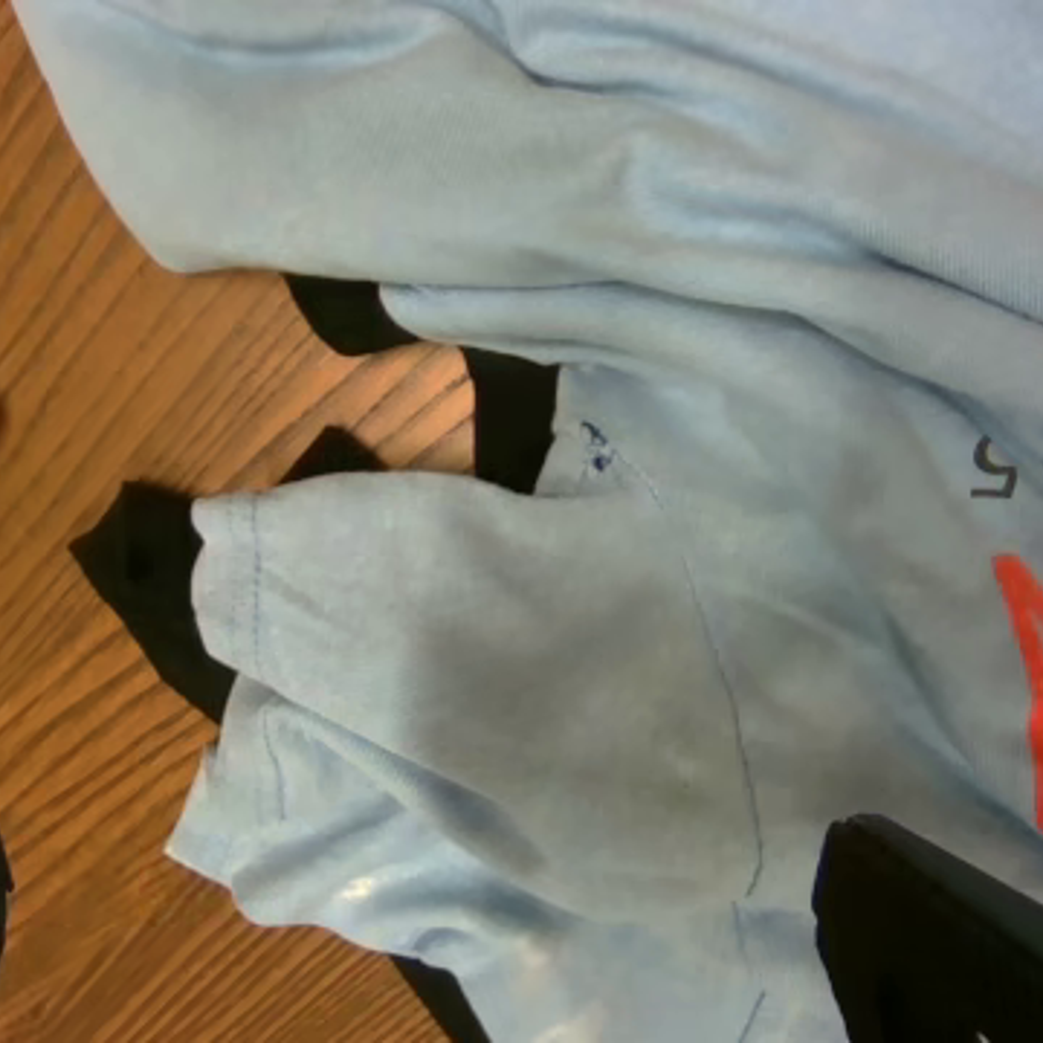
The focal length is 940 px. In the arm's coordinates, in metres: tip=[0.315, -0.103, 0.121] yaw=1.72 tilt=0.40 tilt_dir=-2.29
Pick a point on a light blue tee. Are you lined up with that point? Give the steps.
Light blue tee: pixel (911, 247)
Spot straight below the gripper: (538, 632)
Error right in the picture ≈ 0.064 m
Error up in the picture ≈ 0.073 m
Picture right, in the arm's axes = (cos(yaw), sin(yaw)) = (cos(1.72), sin(1.72)) = (-0.149, 0.989)
Picture up, in the arm's axes = (-sin(yaw), cos(yaw)) = (-0.989, -0.149)
Move = error right × picture right + error up × picture up = 0.064 × (-0.149, 0.989) + 0.073 × (-0.989, -0.149) = (-0.082, 0.052) m
New position = tip + move = (0.315, -0.103) + (-0.082, 0.052) = (0.233, -0.051) m
Length of the move = √((-0.082)² + 0.052²) = 0.097 m
Lined up (within 0.02 m)? 0.097 ≥ 0.02, so no
